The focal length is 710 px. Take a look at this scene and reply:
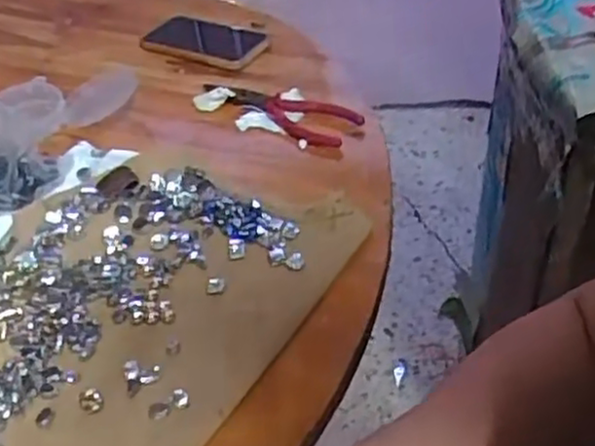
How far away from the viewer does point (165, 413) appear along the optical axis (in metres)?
0.442

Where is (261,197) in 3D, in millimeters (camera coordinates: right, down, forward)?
(-29, -21, 576)

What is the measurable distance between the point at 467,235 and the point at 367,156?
3.343ft

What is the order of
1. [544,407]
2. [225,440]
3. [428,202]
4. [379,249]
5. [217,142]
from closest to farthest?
[544,407] → [225,440] → [379,249] → [217,142] → [428,202]

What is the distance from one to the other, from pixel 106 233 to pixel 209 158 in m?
0.121

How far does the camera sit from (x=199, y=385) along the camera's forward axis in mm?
455

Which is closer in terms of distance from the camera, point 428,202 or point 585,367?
point 585,367

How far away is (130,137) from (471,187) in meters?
1.198

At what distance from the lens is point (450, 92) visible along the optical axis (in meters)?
1.811

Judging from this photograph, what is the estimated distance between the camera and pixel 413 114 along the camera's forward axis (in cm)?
174.8

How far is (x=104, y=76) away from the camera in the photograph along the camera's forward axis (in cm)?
74.0

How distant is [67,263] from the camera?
0.533m

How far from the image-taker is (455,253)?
156.8 centimetres

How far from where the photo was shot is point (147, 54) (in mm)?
748

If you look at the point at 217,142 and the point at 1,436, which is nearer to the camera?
the point at 1,436

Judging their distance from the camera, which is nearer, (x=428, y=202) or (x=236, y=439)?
(x=236, y=439)

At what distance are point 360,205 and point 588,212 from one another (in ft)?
0.878

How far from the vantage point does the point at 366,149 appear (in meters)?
0.641

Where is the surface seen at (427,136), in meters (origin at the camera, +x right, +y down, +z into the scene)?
(0.321, -0.213, 1.756)

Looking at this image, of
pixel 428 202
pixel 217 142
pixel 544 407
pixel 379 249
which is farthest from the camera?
pixel 428 202

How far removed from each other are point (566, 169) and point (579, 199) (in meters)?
0.039

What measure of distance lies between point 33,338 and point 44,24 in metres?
0.444

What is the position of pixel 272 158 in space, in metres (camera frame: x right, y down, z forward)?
(-0.022, -0.057, 0.622)
